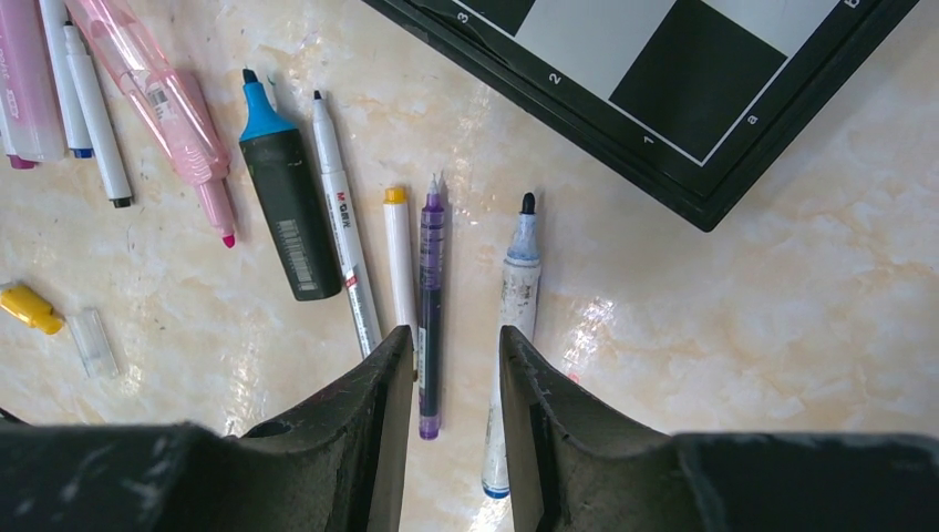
Q1. How far are the pincers' tips from the yellow cap at (x=395, y=194), in inches?
A1. Approx. 2.9 inches

Q2. How far are the tips of the gripper jaws from the pink highlighter at (x=161, y=91), in inches?
A2. Approx. 6.5 inches

Q3. Would a 4.8 inches advance of the TCP along its approach vector fall short of the white pen at (x=343, y=224)?
A3. No

